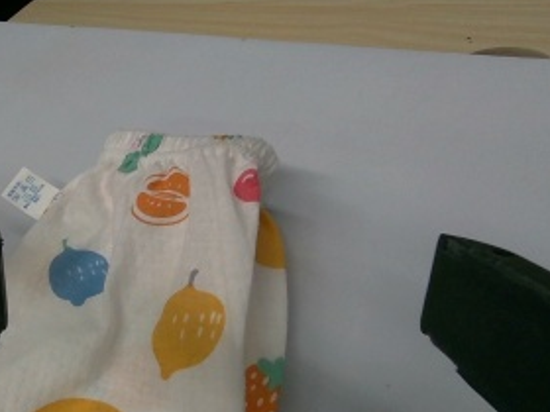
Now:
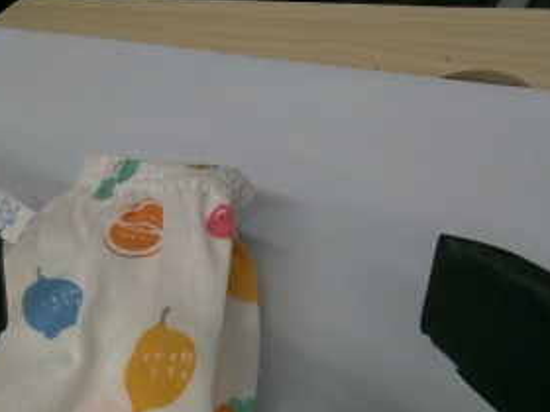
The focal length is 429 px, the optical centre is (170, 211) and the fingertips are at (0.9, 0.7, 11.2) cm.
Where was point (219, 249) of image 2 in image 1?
[246, 212]
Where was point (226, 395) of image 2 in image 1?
[255, 355]
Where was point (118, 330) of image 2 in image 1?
[145, 296]
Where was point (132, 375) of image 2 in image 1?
[160, 338]
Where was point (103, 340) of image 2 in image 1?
[129, 307]
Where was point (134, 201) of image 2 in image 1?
[160, 170]
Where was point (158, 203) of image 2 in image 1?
[183, 171]
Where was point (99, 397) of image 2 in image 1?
[126, 362]
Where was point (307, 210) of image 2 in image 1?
[331, 184]
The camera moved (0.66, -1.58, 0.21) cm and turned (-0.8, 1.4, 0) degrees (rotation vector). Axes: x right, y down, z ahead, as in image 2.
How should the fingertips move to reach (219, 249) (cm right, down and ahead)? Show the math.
In image 1: (246, 212)
Lens distortion: small
With the camera's turn undone = (246, 212) rotated by (0.8, -1.4, 0) degrees = (235, 206)
Shift in y = 206 - 249 = -43 px
Pixels from centre = 206 - 211 = -5 px
Depth = (focal length · move down - pixels from centre · move ahead) / shift = (429 · (-1.58) - (-5) · 0.21) / (-43) = (-677.82 - (-1.05)) / (-43) = -676.77 / (-43) = 15.7 cm
Right of the camera = (x - centre x) · depth / focal length = (219 - 170) · 15.7 / 429 = 1.8 cm
Down from the camera = (y - centre y) · depth / focal length = (249 - 211) · 15.7 / 429 = 1.4 cm
Offset = (right, down, depth) - fingertips = (1.8, 1.4, 15.7) - (0.9, 0.7, 11.2) = (0.9, 0.7, 4.5) cm
If I closed now, would that point be between the fingertips? no
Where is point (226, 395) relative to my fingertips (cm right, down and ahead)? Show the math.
In image 1: (255, 355)
Lens distortion: small
With the camera's turn undone = (255, 355) rotated by (0.8, -1.4, 0) degrees = (244, 348)
Shift in y = 348 - 395 = -47 px
Pixels from centre = 348 - 211 = 137 px
Depth = (focal length · move down - pixels from centre · move ahead) / shift = (429 · (-1.58) - 137 · 0.21) / (-47) = (-677.82 - 28.77) / (-47) = -706.59 / (-47) = 15.0 cm
Right of the camera = (x - centre x) · depth / focal length = (226 - 170) · 15.0 / 429 = 2.0 cm
Down from the camera = (y - centre y) · depth / focal length = (395 - 211) · 15.0 / 429 = 6.4 cm
Offset = (right, down, depth) - fingertips = (2.0, 6.4, 15.0) - (0.9, 0.7, 11.2) = (1.1, 5.7, 3.8) cm
If I closed now, would that point be between the fingertips? no
